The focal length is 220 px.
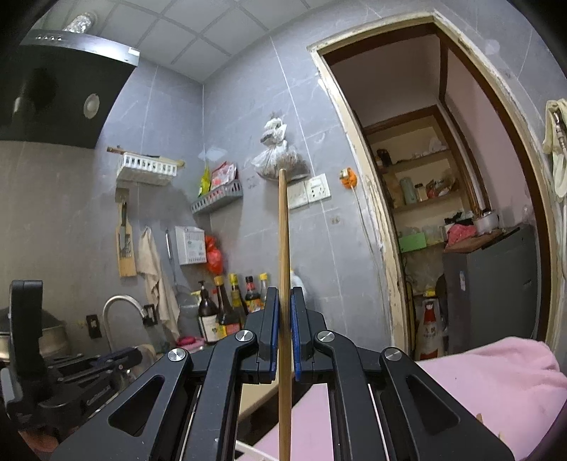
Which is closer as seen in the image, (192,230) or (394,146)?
(192,230)

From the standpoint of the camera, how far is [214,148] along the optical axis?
3.502 feet

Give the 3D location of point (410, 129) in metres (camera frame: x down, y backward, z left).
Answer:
(-1.034, -1.649, -1.251)

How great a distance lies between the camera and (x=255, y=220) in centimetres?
90.2

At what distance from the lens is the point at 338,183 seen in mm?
716

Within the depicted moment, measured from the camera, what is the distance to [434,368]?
27.2cm

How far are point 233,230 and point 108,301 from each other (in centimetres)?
62.8

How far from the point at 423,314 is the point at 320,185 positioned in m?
1.340

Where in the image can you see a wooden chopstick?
[283, 231]

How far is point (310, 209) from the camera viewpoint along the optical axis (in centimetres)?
77.1

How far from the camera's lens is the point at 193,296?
2.820 feet

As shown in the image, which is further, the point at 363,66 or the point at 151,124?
the point at 363,66

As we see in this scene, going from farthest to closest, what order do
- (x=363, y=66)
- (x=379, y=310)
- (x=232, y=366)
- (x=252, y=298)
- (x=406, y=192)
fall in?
(x=406, y=192) > (x=363, y=66) > (x=252, y=298) > (x=379, y=310) > (x=232, y=366)

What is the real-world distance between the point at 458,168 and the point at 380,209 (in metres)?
1.480

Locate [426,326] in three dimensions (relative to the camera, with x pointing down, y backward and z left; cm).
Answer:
(66.0, -124.9, -107.2)

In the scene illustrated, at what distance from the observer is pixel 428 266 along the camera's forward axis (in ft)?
5.200

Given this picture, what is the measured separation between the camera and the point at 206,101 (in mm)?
1145

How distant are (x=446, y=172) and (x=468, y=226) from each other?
0.612 metres
